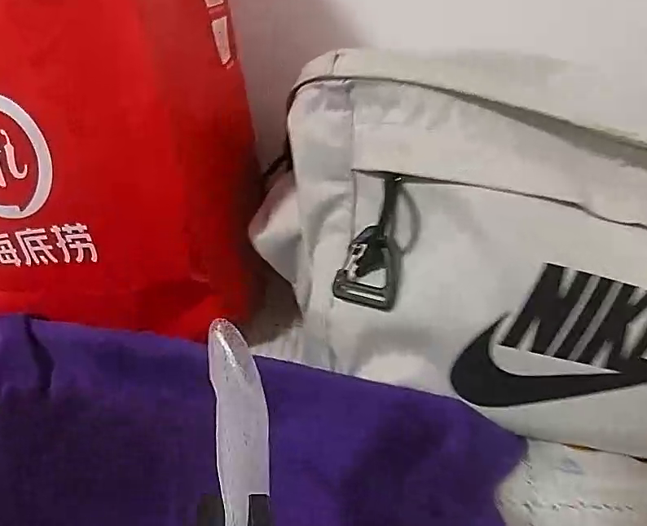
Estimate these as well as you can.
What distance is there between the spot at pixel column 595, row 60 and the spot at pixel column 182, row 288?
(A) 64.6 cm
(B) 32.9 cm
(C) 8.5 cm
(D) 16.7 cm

(B)

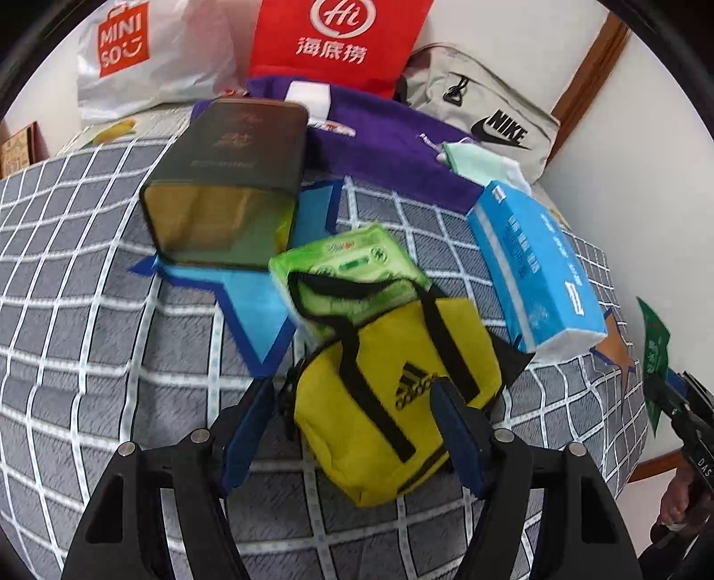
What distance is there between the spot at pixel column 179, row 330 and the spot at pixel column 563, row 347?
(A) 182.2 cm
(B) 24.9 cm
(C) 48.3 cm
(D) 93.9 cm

(B)

